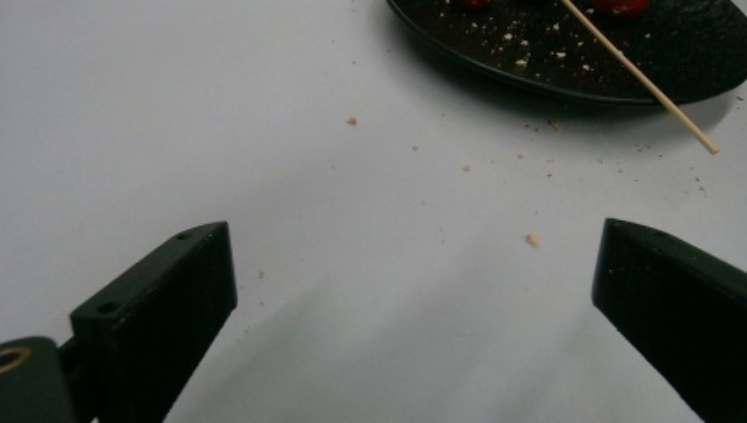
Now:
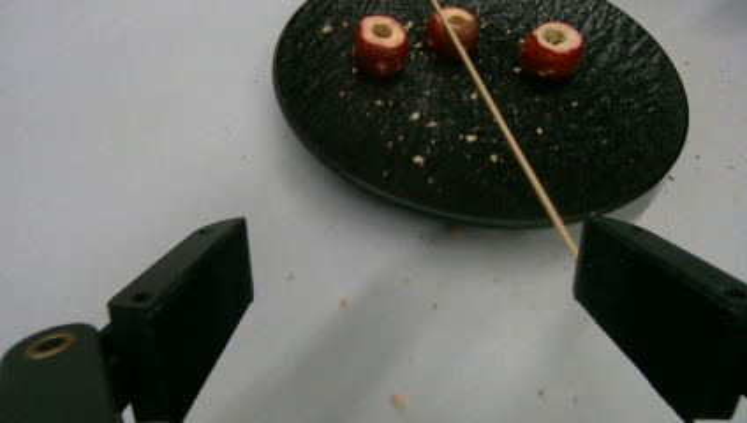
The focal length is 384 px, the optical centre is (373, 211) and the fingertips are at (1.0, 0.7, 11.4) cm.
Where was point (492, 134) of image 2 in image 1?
[579, 53]
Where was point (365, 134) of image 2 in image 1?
[470, 43]
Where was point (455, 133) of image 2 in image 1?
[546, 50]
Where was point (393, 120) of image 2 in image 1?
[490, 37]
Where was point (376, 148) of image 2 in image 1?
[481, 52]
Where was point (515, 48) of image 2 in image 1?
out of view
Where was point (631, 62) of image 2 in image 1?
[695, 6]
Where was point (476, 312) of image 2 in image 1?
[587, 182]
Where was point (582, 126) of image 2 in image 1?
[658, 51]
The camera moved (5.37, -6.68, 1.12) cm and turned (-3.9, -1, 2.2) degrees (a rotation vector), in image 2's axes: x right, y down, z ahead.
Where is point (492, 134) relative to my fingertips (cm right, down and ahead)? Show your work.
Same point in image 1: (579, 53)
Lens distortion: small
Corrected for the turn = (579, 53) rotated by (3.9, 1, -2.2) degrees = (588, 11)
Parallax in y = 11 − 134 = -123 px
Pixels from centre = 11 − 211 = -200 px
Depth = (focal length × move down − pixels from centre × move ahead) / parallax = (384 × (-6.68) − (-200) × 1.12) / (-123) = (-2565.12 − (-224)) / (-123) = -2341.12 / (-123) = 19.0 cm
Right of the camera = (x − centre x) × depth / focal length = (492 − 373) × 19.0 / 384 = 5.9 cm
Down from the camera = (y − centre y) × depth / focal length = (134 − 211) × 19.0 / 384 = -3.8 cm
From the fingertips = (right, down, depth) − fingertips = (5.9, -3.8, 19.0) − (1.0, 0.7, 11.4) = (4.9, -4.5, 7.6) cm
Would closing now pinch that exact spot? no
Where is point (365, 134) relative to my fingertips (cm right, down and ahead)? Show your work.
Same point in image 1: (470, 43)
Lens distortion: small
Corrected for the turn = (470, 43) rotated by (3.9, 1, -2.2) degrees = (473, 6)
Parallax in y = 6 − 134 = -128 px
Pixels from centre = 6 − 211 = -205 px
Depth = (focal length × move down − pixels from centre × move ahead) / parallax = (384 × (-6.68) − (-205) × 1.12) / (-128) = (-2565.12 − (-229.6)) / (-128) = -2335.52 / (-128) = 18.2 cm
Right of the camera = (x − centre x) × depth / focal length = (365 − 373) × 18.2 / 384 = -0.4 cm
Down from the camera = (y − centre y) × depth / focal length = (134 − 211) × 18.2 / 384 = -3.6 cm
From the fingertips = (right, down, depth) − fingertips = (-0.4, -3.6, 18.2) − (1.0, 0.7, 11.4) = (-1.4, -4.3, 6.8) cm
Would closing now pinch that exact spot? no
